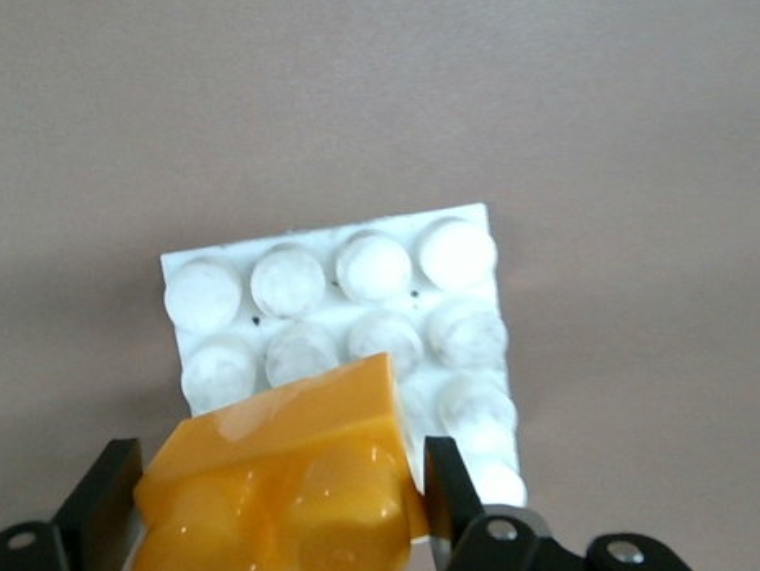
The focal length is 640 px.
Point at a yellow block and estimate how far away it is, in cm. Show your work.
Pixel: (280, 494)
Edge pixels: (144, 528), (409, 467)
Size in pixels = √((409 - 144)² + (528 - 467)²) = 272 px
Physical size ≈ 5.8 cm
Distance = focal length × physical size / size in pixels = 640 × 5.8 / 272 = 13.6 cm
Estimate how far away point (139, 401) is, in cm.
25.4
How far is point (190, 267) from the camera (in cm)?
22.6
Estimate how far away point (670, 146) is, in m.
0.244
